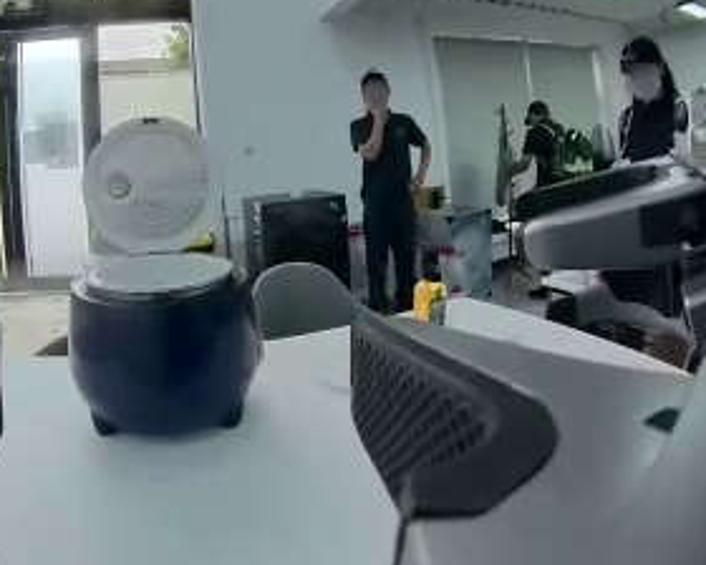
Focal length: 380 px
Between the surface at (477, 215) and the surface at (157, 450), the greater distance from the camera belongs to the surface at (477, 215).
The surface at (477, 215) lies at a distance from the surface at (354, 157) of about 1.33 m.
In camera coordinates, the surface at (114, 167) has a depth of 0.61 m.
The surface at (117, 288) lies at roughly 0.45 m from the camera.
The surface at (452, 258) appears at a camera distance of 3.46 m.
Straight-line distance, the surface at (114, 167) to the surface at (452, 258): 3.12 m.
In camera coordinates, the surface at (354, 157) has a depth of 3.75 m.
